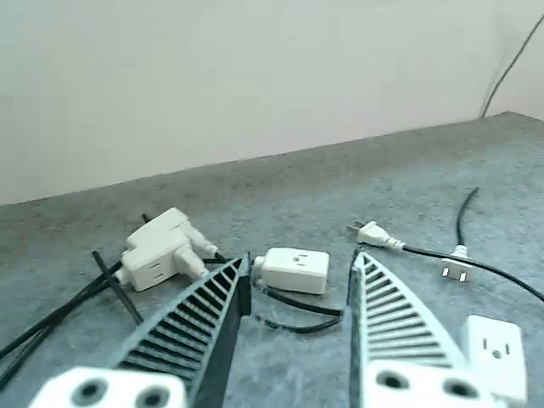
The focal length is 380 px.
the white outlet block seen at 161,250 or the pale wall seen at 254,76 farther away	the pale wall
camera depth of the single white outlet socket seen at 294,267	291 mm
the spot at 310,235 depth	363 mm
